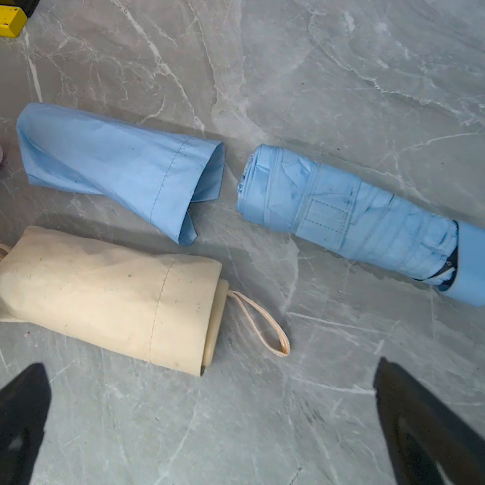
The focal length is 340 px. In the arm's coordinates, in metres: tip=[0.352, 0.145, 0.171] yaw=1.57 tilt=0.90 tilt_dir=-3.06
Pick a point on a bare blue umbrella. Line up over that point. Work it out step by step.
Bare blue umbrella: pixel (354, 215)
Where the gripper would land: (239, 369)
Offset right in the image: about 0.083 m
Offset up in the image: about 0.091 m
Image right, in the arm's axes = (cos(yaw), sin(yaw)) = (cos(1.57), sin(1.57)) = (0.001, 1.000)
Image up, in the arm's axes = (-sin(yaw), cos(yaw)) = (-1.000, 0.001)
Move = offset right * image right + offset up * image up = 0.083 * (0.001, 1.000) + 0.091 * (-1.000, 0.001) = (-0.091, 0.083) m
Goal = tip + move = (0.352, 0.145) + (-0.091, 0.083) = (0.261, 0.228) m
Length of the move = sqrt((-0.091)^2 + 0.083^2) = 0.123 m
Lined up before moving (within 0.02 m)? 0.123 >= 0.02, so no
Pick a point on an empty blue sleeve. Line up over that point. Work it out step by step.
Empty blue sleeve: pixel (117, 168)
Where the gripper would land: (239, 369)
Offset right in the image: about -0.091 m
Offset up in the image: about 0.132 m
Image right, in the arm's axes = (cos(yaw), sin(yaw)) = (cos(1.57), sin(1.57)) = (0.001, 1.000)
Image up, in the arm's axes = (-sin(yaw), cos(yaw)) = (-1.000, 0.001)
Move = offset right * image right + offset up * image up = -0.091 * (0.001, 1.000) + 0.132 * (-1.000, 0.001) = (-0.132, -0.091) m
Goal = tip + move = (0.352, 0.145) + (-0.132, -0.091) = (0.220, 0.054) m
Length of the move = sqrt((-0.132)^2 + (-0.091)^2) = 0.160 m
Lined up before moving (within 0.02 m)? 0.160 >= 0.02, so no
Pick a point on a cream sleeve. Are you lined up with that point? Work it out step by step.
Cream sleeve: pixel (103, 293)
Where the gripper would land: (239, 369)
Offset right in the image: about -0.091 m
Offset up in the image: about 0.045 m
Image right, in the arm's axes = (cos(yaw), sin(yaw)) = (cos(1.57), sin(1.57)) = (0.001, 1.000)
Image up, in the arm's axes = (-sin(yaw), cos(yaw)) = (-1.000, 0.001)
Move = offset right * image right + offset up * image up = -0.091 * (0.001, 1.000) + 0.045 * (-1.000, 0.001) = (-0.045, -0.091) m
Goal = tip + move = (0.352, 0.145) + (-0.045, -0.091) = (0.307, 0.054) m
Length of the move = sqrt((-0.045)^2 + (-0.091)^2) = 0.102 m
Lined up (within 0.02 m)? 0.102 >= 0.02, so no
